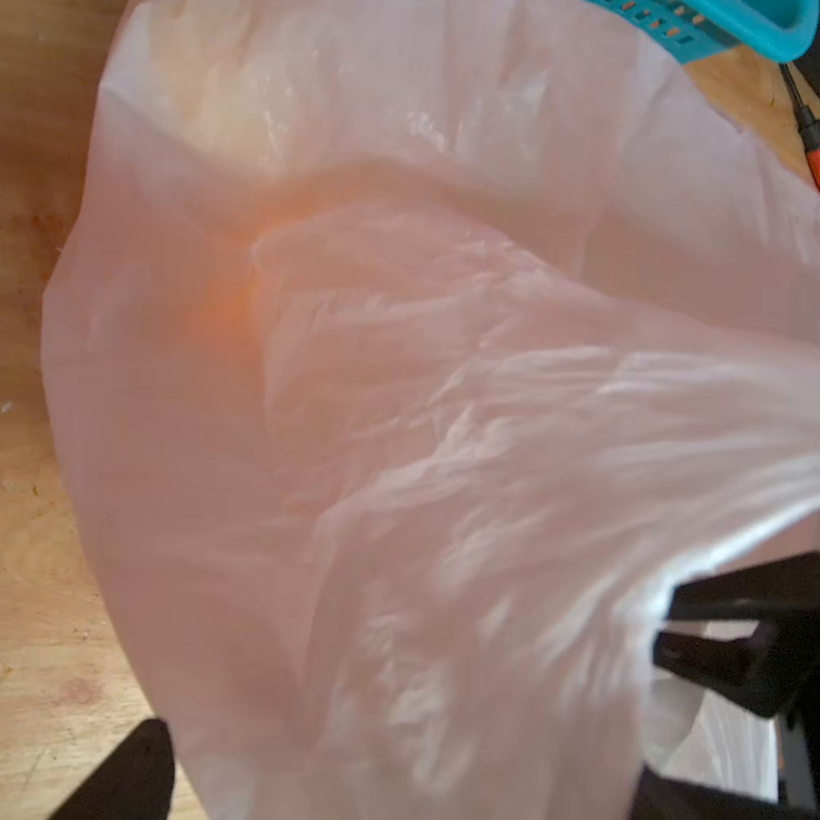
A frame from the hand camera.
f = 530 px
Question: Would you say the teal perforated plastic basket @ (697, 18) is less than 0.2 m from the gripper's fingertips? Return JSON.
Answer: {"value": false}

